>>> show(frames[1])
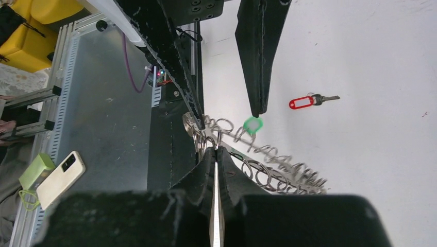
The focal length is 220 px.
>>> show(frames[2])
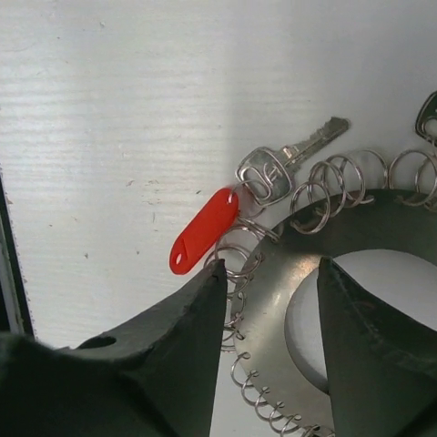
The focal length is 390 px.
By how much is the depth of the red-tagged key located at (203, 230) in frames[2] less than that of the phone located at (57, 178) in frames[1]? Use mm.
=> 440 millimeters
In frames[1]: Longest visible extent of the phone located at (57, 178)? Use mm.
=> 175 millimeters
